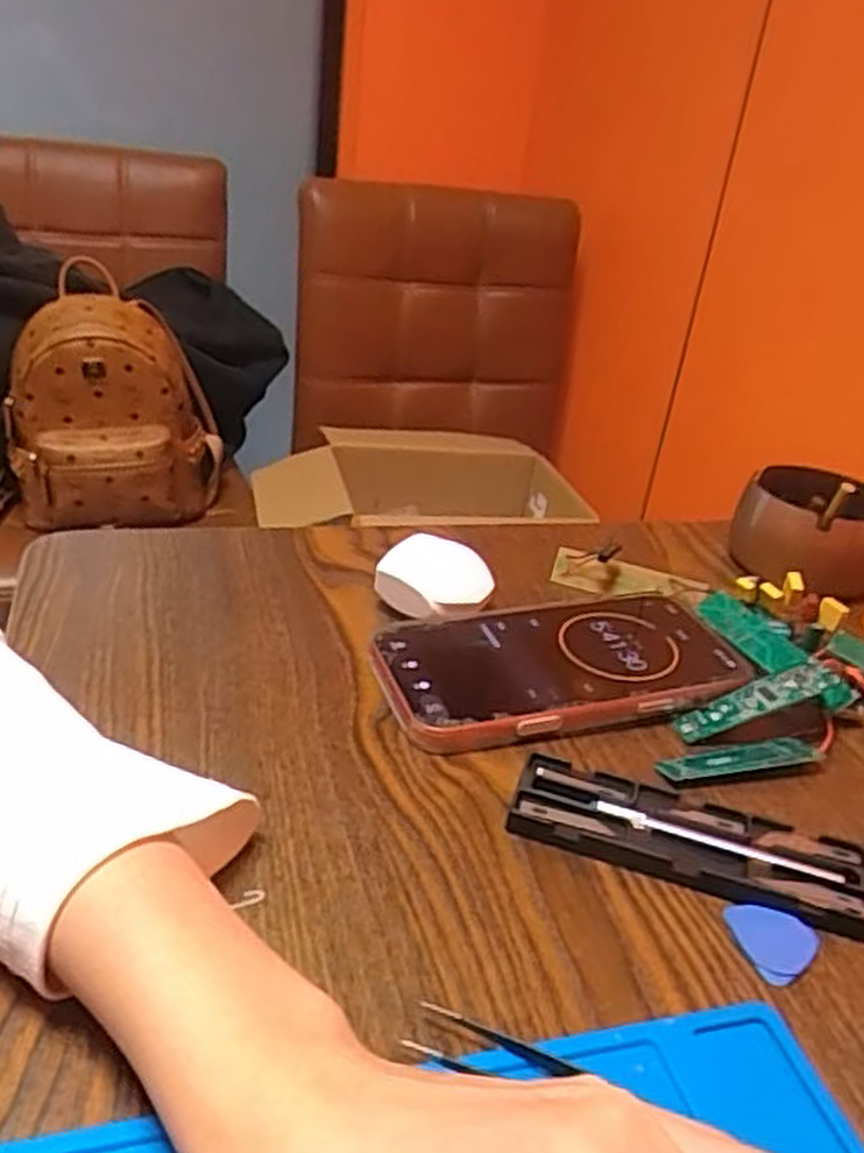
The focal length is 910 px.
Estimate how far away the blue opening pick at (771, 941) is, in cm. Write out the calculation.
Edges: (731, 938), (819, 939)
True size ≈ 2.9 cm
Size in the image = sqrt((819 - 731)^2 + (939 - 938)^2) = 88 px
Depth = focal length * true size / size in the image = 910 * 2.9 / 88 = 30.0 cm
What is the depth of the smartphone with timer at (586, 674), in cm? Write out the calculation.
Edges: (383, 693), (731, 648)
True size ≈ 16.0 cm
Size in the image = sqrt((731 - 383)^2 + (693 - 648)^2) = 351 px
Depth = focal length * true size / size in the image = 910 * 16.0 / 351 = 41.5 cm
